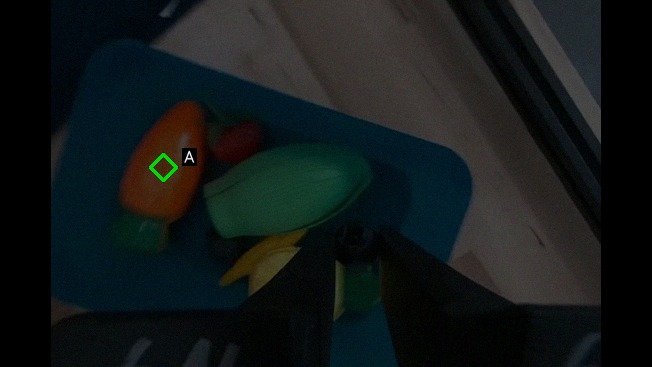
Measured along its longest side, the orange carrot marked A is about 9.0 cm.
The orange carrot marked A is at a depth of 18.3 cm.
